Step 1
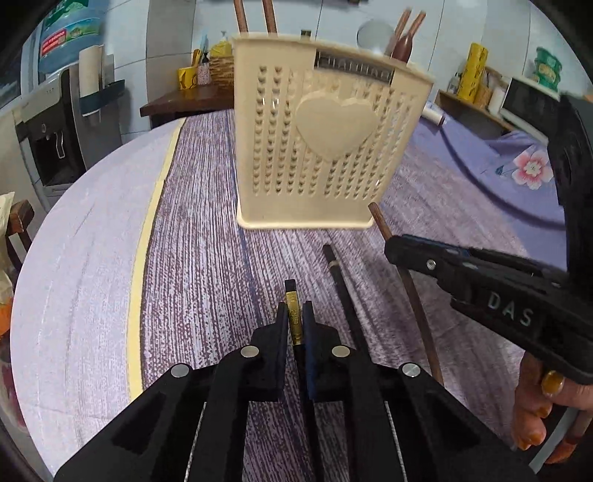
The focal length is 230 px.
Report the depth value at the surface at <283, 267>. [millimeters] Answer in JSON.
{"answer_mm": 173}
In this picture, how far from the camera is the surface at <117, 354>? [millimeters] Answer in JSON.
{"answer_mm": 105}
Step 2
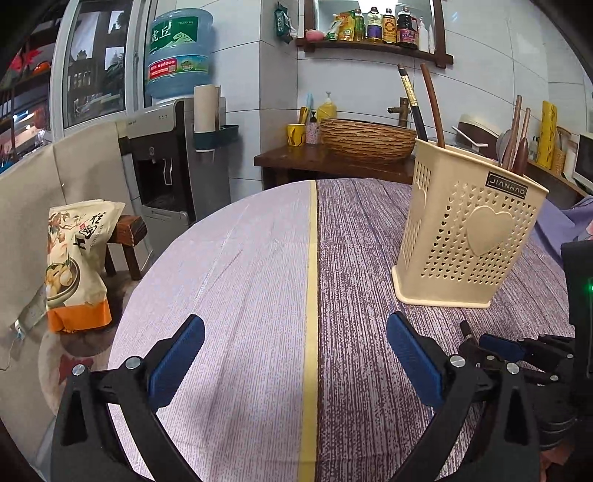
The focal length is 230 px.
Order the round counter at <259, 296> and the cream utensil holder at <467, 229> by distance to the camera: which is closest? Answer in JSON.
{"answer": "cream utensil holder"}
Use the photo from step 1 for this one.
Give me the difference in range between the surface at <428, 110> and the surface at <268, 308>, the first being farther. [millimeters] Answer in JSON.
{"answer_mm": 371}
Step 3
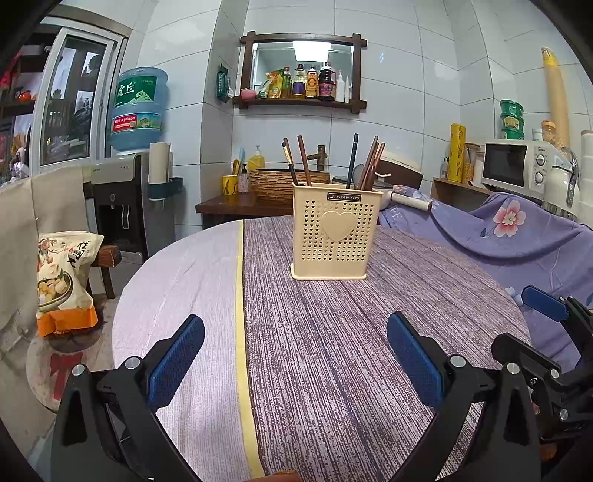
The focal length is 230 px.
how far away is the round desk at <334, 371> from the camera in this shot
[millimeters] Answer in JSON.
{"answer_mm": 205}
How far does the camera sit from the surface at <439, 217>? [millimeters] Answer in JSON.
{"answer_mm": 785}
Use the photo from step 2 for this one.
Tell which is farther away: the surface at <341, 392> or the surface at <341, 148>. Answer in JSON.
{"answer": "surface at <341, 148>"}
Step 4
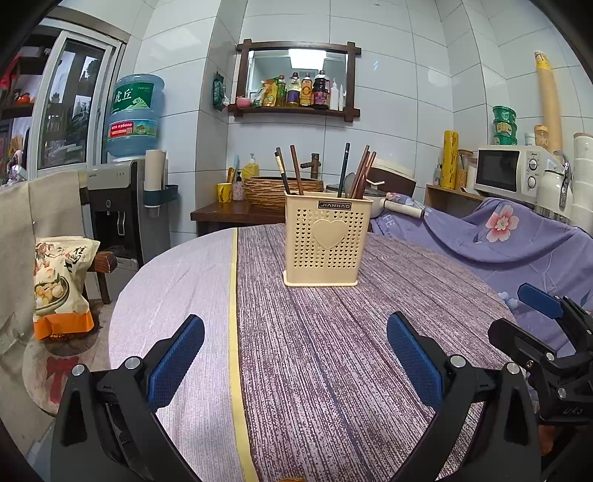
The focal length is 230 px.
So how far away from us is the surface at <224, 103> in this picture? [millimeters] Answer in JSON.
{"answer_mm": 949}
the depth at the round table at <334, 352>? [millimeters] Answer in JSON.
{"answer_mm": 241}
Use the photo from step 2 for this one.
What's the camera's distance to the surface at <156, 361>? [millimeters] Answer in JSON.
{"answer_mm": 67}
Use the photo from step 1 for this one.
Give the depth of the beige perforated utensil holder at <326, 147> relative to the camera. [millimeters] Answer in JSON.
{"answer_mm": 147}
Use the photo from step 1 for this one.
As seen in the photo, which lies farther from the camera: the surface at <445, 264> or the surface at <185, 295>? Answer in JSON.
{"answer": "surface at <185, 295>"}
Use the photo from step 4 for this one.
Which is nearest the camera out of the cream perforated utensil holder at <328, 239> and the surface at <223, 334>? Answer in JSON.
{"answer": "surface at <223, 334>"}
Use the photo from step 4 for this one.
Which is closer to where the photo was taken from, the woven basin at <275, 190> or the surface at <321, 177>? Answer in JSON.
{"answer": "woven basin at <275, 190>"}
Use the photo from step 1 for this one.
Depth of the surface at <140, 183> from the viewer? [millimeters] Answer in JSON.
{"answer_mm": 224}
